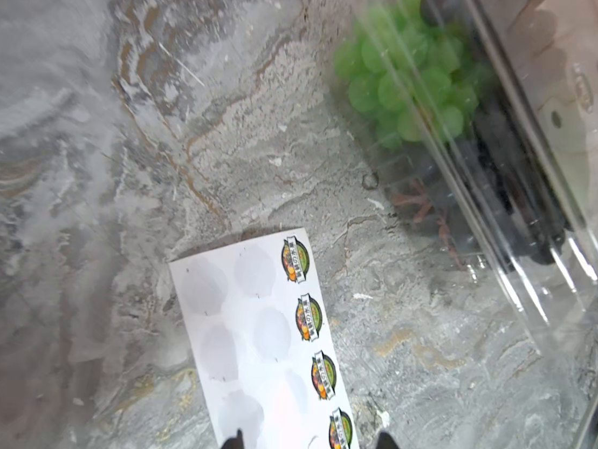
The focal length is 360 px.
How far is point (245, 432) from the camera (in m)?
0.166
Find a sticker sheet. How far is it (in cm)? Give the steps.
Location: (247, 287)
Endpoints: (205, 399), (340, 363)
Size in pixels = √((340 − 205)² + (399 − 363)²) = 140 px
Actual size ≈ 7.0 cm
Depth = focal length × actual size / size in pixels = 360 × 7.0 / 140 = 18.0 cm
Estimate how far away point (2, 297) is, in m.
0.134
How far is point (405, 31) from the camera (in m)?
0.176
